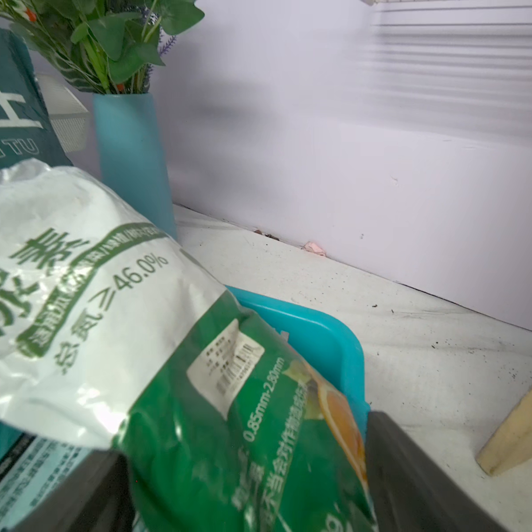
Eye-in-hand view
In this wrist-cam shot, is the white-and-green plastic fertilizer bag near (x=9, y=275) on the left or the right side of the fingers? Format: JSON -> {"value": "left"}
I need the approach-axis distance from the fingertips to the white-and-green plastic fertilizer bag. Report lengths in centimetres. Format: JSON -> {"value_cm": 2.5}
vertical gripper-frame offset to the white-and-green plastic fertilizer bag (centimetres)? Format: JSON Positive means down. -> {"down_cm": -3.8}
